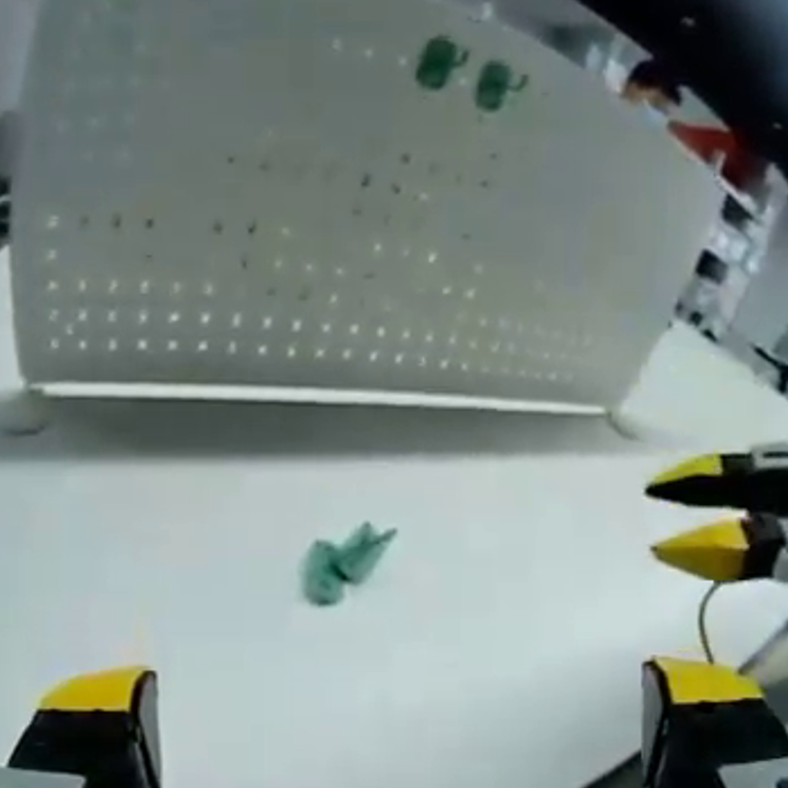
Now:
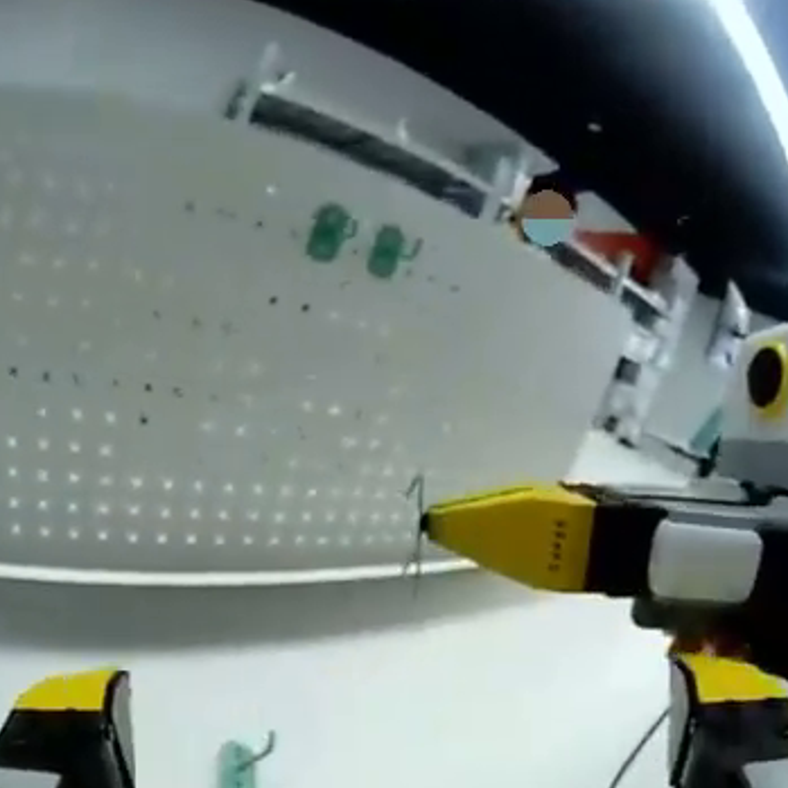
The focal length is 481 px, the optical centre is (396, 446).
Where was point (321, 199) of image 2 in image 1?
[431, 31]
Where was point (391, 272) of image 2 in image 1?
[498, 104]
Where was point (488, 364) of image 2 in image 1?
[588, 206]
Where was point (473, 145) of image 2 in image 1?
[563, 28]
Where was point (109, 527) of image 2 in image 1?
[208, 342]
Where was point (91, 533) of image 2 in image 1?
[190, 350]
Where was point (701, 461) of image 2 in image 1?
[782, 369]
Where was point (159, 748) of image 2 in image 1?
[247, 549]
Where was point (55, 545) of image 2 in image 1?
[152, 362]
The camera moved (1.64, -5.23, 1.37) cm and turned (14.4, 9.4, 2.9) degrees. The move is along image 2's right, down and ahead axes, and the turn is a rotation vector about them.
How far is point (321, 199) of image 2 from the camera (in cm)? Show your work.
In image 1: (431, 31)
Lens distortion: too large to triangulate
Depth by eye ≈ 31.1 cm
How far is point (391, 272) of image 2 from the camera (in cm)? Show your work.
In image 1: (498, 104)
Lens distortion: too large to triangulate
Depth by eye ≈ 36.6 cm
